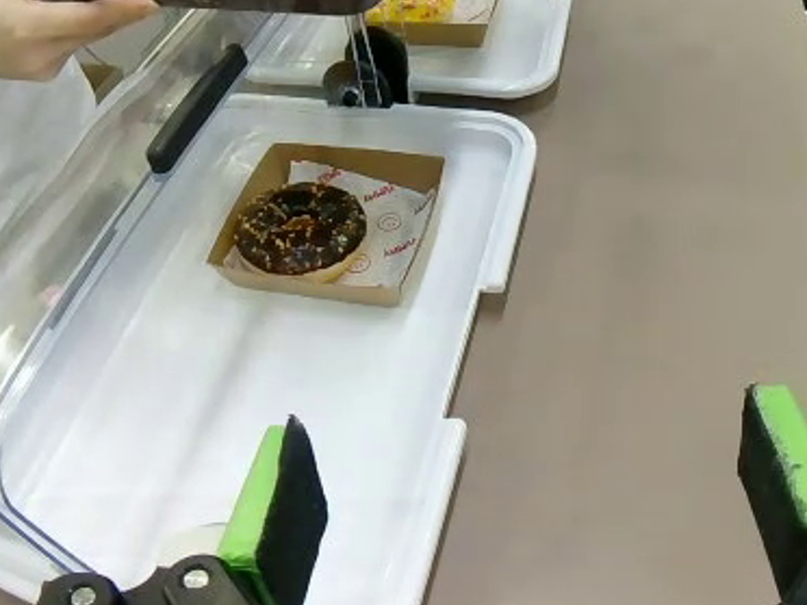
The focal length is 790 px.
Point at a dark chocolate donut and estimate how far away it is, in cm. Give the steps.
Location: (302, 226)
Edges: (237, 228), (365, 228)
Apparent size = 365 − 237 = 128 px
Actual size ≈ 9.0 cm
Distance = focal length × actual size ÷ apparent size = 790 × 9.0 ÷ 128 = 55.5 cm
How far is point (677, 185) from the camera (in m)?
0.595
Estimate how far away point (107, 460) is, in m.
0.438
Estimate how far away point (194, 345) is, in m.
0.502
